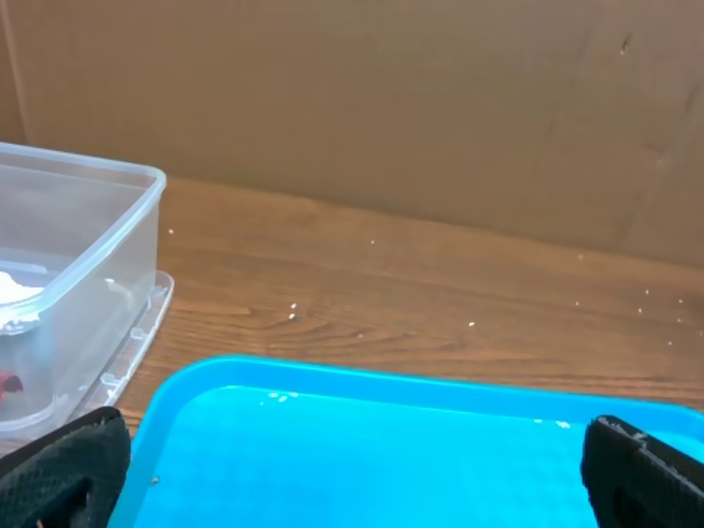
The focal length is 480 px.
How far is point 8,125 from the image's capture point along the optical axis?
2.015ft

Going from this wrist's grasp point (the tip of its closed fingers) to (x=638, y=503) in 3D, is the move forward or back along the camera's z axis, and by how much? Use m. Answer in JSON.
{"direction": "back", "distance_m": 0.017}

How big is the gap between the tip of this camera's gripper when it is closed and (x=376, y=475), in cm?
20.5

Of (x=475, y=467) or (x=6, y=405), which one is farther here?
(x=475, y=467)

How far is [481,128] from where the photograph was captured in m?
0.565

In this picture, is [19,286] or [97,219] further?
[97,219]

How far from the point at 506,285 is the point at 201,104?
41.5cm

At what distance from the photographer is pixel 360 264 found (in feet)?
1.621

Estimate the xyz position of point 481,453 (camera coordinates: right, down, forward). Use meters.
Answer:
(0.084, 0.123, 0.305)

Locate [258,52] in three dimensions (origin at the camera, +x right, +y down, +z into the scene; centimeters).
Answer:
(-10.6, -24.1, 54.3)

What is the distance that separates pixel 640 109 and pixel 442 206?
0.251 metres

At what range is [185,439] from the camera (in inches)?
10.96

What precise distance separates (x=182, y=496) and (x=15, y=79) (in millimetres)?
582

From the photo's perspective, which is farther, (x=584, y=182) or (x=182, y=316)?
(x=584, y=182)

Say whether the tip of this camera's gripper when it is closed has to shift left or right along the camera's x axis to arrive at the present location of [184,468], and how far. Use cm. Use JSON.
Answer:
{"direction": "left", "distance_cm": 9.3}

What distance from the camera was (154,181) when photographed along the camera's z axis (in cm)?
34.5

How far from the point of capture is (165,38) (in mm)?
544

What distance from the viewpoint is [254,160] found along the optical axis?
60.8cm

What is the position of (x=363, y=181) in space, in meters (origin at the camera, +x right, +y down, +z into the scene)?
(0.015, -0.106, 0.611)

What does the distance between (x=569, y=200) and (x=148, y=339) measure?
516mm

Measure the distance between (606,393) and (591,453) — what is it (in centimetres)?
33.5

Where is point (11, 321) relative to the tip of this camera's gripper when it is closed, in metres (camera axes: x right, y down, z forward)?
(-0.146, -0.009, 0.108)

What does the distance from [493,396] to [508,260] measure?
260 mm

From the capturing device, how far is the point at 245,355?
351mm

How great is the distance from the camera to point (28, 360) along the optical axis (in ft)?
0.731

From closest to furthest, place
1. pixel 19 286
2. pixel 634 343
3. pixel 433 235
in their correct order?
pixel 19 286 → pixel 634 343 → pixel 433 235

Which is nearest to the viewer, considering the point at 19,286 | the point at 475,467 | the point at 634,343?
the point at 475,467
